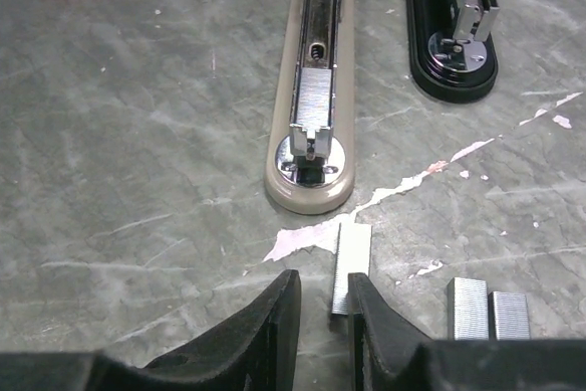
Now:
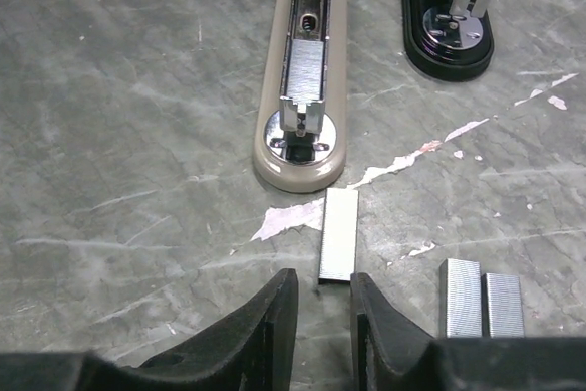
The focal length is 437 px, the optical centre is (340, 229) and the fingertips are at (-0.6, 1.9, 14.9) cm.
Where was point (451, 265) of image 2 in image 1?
[458, 284]
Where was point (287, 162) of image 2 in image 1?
[298, 185]
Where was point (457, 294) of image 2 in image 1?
[464, 312]
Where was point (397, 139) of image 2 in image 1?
[405, 160]
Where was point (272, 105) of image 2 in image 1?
[282, 130]
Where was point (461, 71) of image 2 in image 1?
[466, 93]
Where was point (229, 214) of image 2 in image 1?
[242, 236]
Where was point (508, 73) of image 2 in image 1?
[512, 94]
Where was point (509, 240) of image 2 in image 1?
[515, 258]
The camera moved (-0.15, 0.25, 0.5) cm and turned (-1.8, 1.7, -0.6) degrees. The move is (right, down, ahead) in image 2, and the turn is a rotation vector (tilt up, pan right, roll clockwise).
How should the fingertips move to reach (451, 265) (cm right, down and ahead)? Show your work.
Same point in image 1: (458, 284)
Lens distortion: small
Corrected for the turn = (458, 284) rotated by (1.8, -1.7, 0.6) degrees = (443, 271)
Parallax in x = 443 - 451 = -8 px, too small to triangulate
Depth ~ 15.4 cm
Right of the camera = (x - centre x) * depth / focal length = (451 - 340) * 15.4 / 437 = 3.9 cm
Down from the camera = (y - centre y) * depth / focal length = (265 - 229) * 15.4 / 437 = 1.3 cm
From the fingertips = (right, down, depth) - fingertips = (3.9, 1.3, 15.4) - (-0.6, 1.9, 14.9) = (4.5, -0.6, 0.5) cm
Between the fingers? maybe
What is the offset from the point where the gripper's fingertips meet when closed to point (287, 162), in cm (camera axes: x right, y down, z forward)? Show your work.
Same point in image 1: (298, 185)
Lens distortion: small
Corrected for the turn = (298, 185) rotated by (1.8, -1.7, 0.6) degrees = (285, 170)
Parallax in y = 170 - 162 = 8 px, too small to triangulate
Depth ~ 16.4 cm
Right of the camera = (x - centre x) * depth / focal length = (287 - 340) * 16.4 / 437 = -2.0 cm
Down from the camera = (y - centre y) * depth / focal length = (162 - 229) * 16.4 / 437 = -2.5 cm
From the fingertips = (right, down, depth) - fingertips = (-2.0, -2.5, 16.4) - (-0.6, 1.9, 14.9) = (-1.4, -4.4, 1.5) cm
Between the fingers? no
